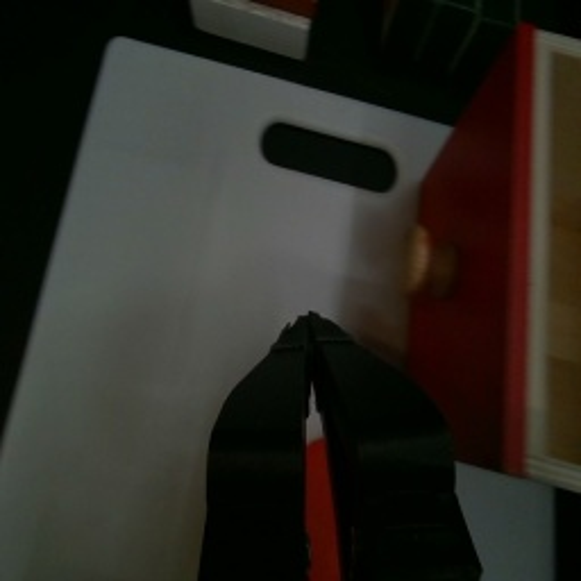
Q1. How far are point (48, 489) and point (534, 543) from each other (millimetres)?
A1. ~267 millimeters.

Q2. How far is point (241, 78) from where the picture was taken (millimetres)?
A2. ~241 millimeters.

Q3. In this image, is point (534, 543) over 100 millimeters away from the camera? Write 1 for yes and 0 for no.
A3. 1

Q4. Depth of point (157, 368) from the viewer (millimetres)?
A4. ~198 millimeters.

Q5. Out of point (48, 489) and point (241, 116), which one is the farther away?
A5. Point (241, 116).

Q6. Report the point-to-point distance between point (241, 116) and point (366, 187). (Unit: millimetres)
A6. ~89 millimeters.

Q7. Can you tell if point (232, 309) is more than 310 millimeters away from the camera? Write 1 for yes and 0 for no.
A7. 0

